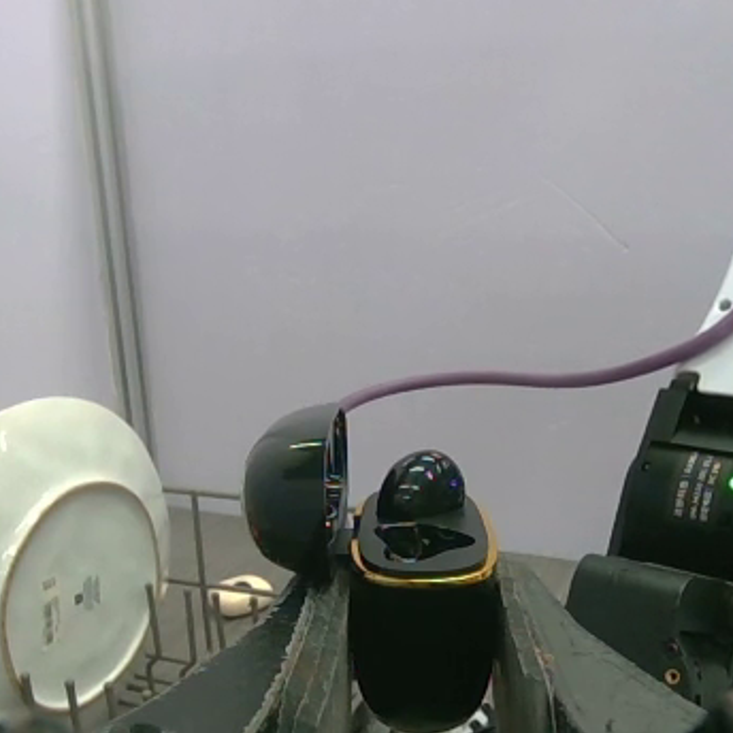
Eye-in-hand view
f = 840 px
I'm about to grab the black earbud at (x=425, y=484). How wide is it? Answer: Probably around 1.4 cm.
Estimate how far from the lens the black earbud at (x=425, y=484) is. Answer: Approximately 13.7 cm.
